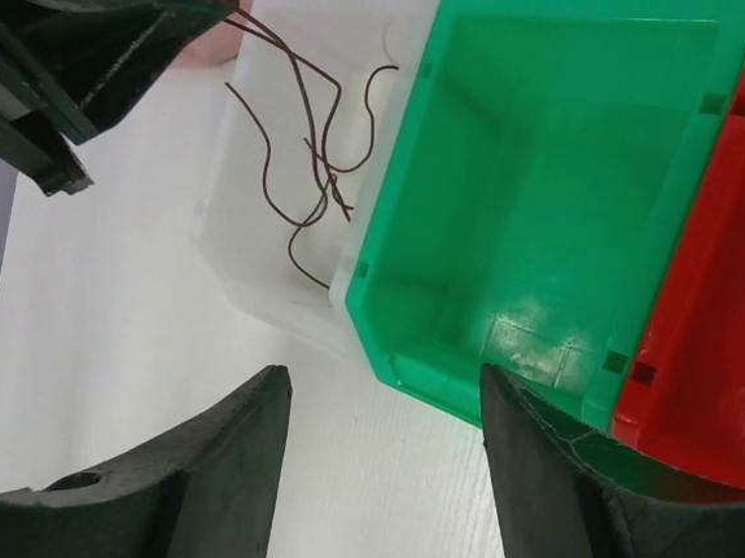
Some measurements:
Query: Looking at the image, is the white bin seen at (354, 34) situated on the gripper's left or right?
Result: left
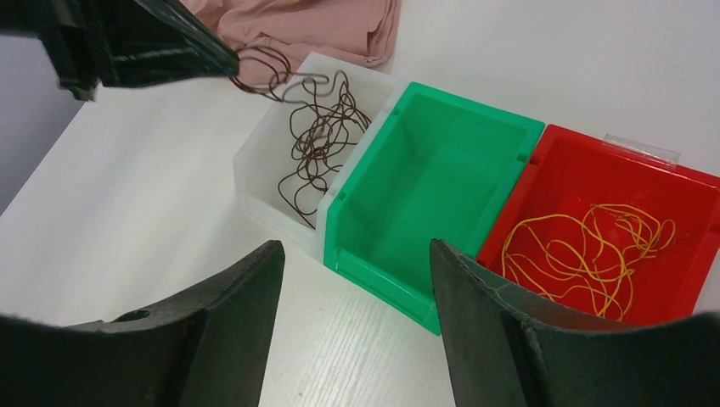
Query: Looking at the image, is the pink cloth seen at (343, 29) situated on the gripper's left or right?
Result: left
